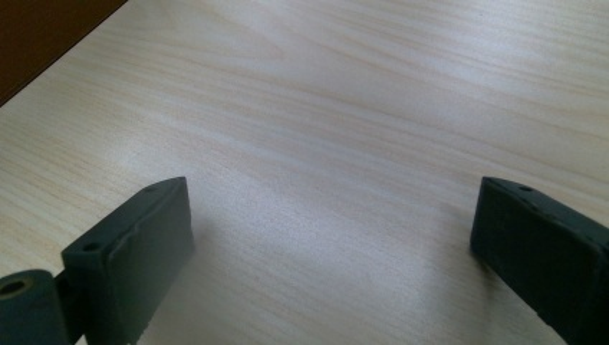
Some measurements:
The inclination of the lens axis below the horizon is 64°.
